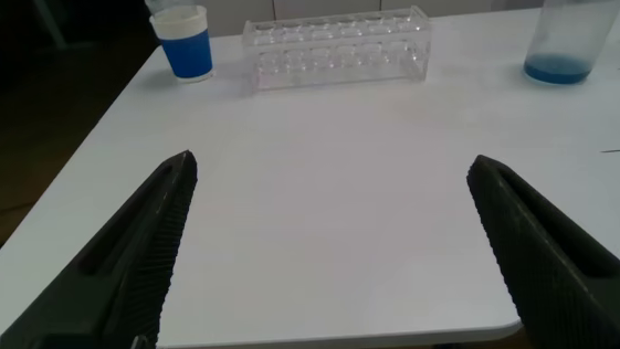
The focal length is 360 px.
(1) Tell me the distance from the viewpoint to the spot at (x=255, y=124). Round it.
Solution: 43 cm
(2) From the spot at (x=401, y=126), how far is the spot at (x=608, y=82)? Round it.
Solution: 28 cm
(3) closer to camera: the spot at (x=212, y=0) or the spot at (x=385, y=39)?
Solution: The spot at (x=385, y=39)
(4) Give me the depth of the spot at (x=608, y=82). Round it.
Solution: 45 cm
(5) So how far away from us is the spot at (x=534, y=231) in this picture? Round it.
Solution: 8 cm
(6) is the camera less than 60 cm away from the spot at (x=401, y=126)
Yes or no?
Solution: Yes
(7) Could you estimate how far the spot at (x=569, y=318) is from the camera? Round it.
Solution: 7 cm
